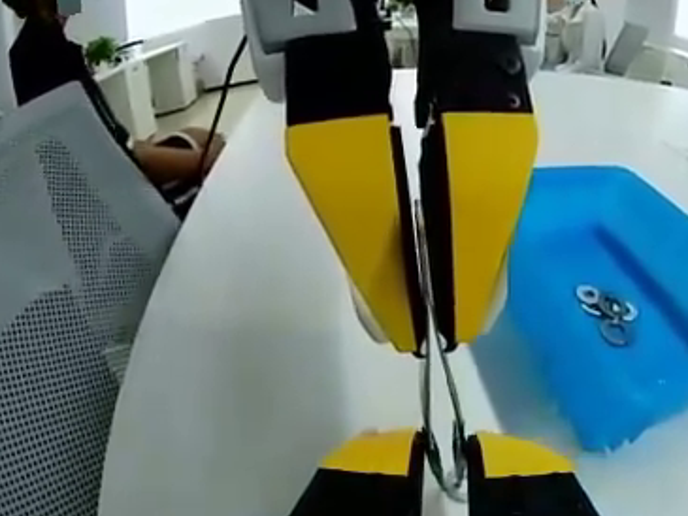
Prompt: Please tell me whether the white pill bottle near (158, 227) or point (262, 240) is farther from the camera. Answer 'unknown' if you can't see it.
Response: unknown

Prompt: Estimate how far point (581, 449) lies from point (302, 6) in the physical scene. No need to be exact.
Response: 187 millimeters.

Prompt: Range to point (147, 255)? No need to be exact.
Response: 304 millimeters.

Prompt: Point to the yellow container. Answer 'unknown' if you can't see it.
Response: unknown

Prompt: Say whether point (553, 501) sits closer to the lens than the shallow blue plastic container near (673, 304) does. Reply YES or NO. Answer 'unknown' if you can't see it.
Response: YES.

